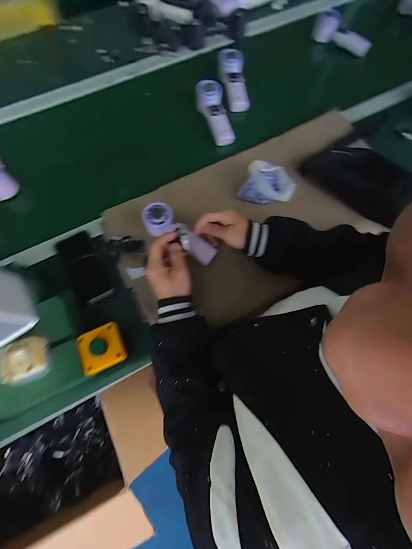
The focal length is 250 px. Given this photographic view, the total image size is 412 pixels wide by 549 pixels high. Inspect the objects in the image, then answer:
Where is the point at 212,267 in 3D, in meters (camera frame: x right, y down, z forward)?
(0.013, -0.015, 0.505)

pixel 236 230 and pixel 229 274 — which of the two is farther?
pixel 229 274

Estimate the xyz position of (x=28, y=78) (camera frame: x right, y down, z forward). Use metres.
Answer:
(-0.509, -0.564, 0.706)

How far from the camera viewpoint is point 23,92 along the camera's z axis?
716mm

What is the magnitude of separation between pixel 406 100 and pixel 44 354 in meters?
1.052

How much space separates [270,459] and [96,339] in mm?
331

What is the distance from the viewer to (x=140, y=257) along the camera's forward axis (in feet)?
1.688

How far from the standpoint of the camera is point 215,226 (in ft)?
1.545

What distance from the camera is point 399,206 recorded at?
1.884ft

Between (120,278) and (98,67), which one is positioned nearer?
(120,278)

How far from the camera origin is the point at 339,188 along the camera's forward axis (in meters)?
0.556

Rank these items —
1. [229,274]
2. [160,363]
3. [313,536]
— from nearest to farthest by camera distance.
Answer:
[313,536]
[160,363]
[229,274]

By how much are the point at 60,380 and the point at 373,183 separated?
2.365 ft

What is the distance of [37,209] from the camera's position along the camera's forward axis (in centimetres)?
69.8

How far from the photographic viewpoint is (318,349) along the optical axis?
0.242 m

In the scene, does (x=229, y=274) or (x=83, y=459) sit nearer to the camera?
(x=229, y=274)

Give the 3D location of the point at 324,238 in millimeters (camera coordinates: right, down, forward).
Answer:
(238, -73, 496)

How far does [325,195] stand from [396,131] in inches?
13.25

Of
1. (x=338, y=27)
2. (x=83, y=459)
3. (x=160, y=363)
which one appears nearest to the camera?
(x=160, y=363)

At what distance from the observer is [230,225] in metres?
0.459

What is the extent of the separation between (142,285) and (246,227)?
0.771ft

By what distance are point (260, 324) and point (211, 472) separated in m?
0.210

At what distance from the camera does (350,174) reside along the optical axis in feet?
1.776
